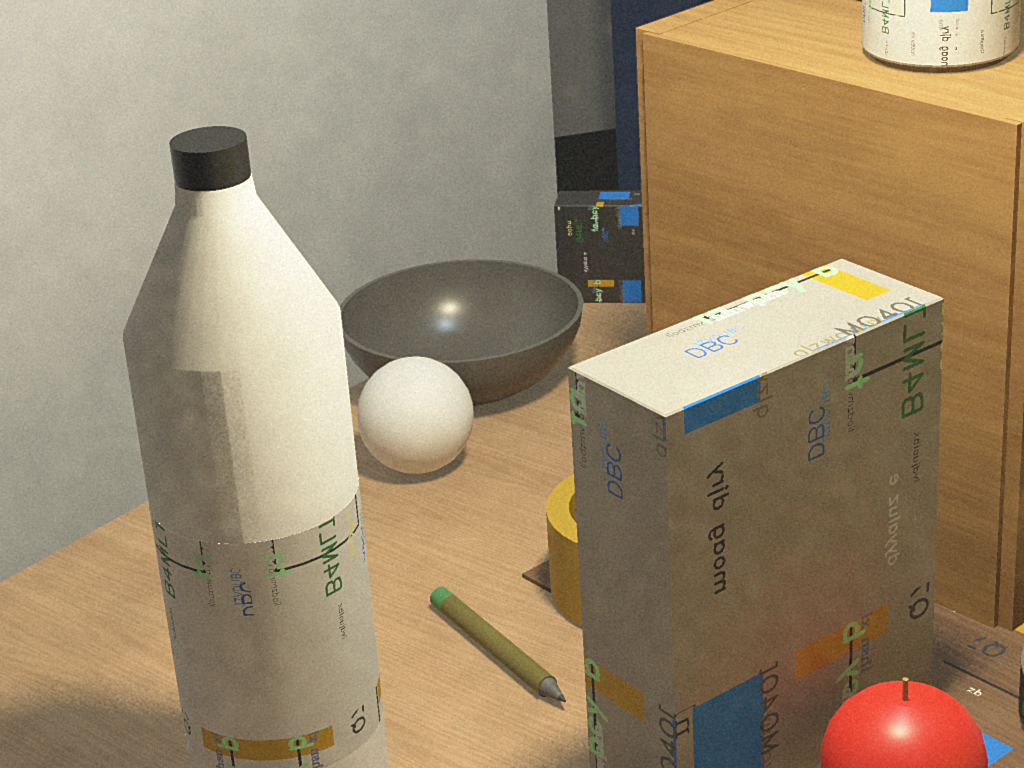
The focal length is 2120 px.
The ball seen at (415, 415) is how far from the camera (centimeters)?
About 118.0 centimeters.
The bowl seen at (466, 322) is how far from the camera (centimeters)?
About 136.6 centimeters.
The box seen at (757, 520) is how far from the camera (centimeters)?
About 86.7 centimeters.
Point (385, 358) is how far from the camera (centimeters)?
About 124.7 centimeters.
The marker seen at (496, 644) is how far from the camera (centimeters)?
About 103.9 centimeters.
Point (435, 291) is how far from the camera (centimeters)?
About 136.8 centimeters.
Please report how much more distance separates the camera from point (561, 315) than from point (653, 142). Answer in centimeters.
23.4 centimeters, approximately.
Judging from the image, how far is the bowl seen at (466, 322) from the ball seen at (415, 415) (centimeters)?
Approximately 19.6 centimeters.
